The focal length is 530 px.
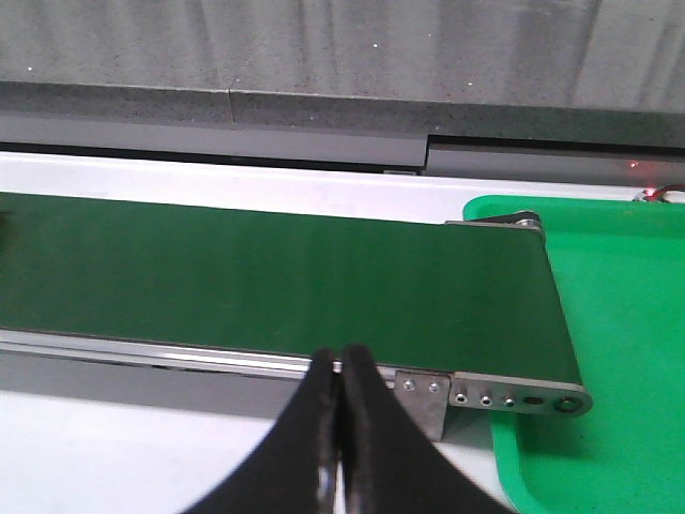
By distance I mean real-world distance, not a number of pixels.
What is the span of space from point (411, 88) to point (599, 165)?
0.228 m

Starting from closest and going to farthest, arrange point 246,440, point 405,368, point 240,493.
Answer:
point 240,493 → point 405,368 → point 246,440

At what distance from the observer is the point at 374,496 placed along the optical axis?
0.064 meters

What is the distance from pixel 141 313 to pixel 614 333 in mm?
364

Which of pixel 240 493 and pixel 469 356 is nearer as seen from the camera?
pixel 240 493

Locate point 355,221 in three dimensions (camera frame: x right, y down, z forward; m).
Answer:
(0.014, -0.020, 0.440)

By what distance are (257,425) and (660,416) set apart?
0.924 feet

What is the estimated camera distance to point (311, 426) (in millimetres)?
81

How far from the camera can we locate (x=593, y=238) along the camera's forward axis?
524 mm

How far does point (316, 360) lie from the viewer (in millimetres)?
103

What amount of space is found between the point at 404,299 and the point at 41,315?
24.7 centimetres

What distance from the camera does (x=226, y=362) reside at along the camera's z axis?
33.8 centimetres

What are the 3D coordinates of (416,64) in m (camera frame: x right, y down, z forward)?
(0.094, -0.216, 0.636)

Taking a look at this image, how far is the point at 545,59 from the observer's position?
65.0 centimetres

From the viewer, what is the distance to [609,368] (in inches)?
15.82

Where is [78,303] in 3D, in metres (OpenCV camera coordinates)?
(-0.180, 0.041, 0.367)

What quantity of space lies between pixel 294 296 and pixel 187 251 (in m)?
0.100

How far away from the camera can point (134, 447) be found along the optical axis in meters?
0.360

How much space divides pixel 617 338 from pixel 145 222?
395 mm

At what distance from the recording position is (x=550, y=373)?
0.317 metres

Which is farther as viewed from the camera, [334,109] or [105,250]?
[334,109]

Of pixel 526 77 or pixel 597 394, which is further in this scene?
pixel 526 77

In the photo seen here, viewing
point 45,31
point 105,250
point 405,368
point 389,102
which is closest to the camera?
point 405,368
